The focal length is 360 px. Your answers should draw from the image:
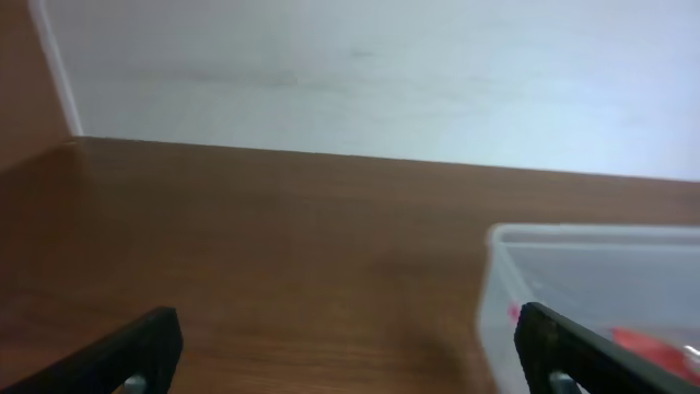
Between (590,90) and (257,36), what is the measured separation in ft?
1.74

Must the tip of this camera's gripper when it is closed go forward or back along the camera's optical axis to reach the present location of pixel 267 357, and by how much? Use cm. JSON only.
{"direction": "forward", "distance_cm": 18.3}

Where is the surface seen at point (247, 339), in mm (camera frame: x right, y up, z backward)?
(-85, -117, -291)

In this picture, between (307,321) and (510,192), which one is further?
(510,192)

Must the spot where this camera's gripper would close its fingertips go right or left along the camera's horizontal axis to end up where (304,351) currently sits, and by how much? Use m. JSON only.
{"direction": "left", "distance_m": 0.036}

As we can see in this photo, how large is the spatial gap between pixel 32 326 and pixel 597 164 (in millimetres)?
780

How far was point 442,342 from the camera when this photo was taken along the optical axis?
0.30m

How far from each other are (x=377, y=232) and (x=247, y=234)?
0.15 meters

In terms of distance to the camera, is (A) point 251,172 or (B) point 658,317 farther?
(A) point 251,172

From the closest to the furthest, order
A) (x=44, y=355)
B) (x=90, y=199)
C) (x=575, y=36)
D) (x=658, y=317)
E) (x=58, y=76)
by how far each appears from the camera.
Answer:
1. (x=44, y=355)
2. (x=658, y=317)
3. (x=90, y=199)
4. (x=575, y=36)
5. (x=58, y=76)

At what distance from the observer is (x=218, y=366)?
270 mm

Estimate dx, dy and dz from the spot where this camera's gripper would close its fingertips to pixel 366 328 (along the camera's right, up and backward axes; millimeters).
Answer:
(15, -79, -212)

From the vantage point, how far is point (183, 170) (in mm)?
560

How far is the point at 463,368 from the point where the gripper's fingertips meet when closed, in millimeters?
226

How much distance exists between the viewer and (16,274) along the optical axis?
1.129ft

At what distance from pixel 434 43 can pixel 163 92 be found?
465mm

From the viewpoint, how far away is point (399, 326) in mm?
311

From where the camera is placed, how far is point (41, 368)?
262 millimetres

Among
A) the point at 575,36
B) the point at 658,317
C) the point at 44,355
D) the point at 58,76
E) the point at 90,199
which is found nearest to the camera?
the point at 44,355

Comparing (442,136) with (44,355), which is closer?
(44,355)

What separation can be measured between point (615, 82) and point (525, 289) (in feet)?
1.66

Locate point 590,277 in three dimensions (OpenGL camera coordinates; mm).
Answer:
(200, -66, -295)

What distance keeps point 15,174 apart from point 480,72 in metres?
0.72

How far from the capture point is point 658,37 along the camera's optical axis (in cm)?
51.0

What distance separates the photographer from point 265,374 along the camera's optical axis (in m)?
0.27

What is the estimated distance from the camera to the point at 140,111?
63.7cm

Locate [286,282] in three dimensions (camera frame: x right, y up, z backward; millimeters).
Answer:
(-64, -84, -352)
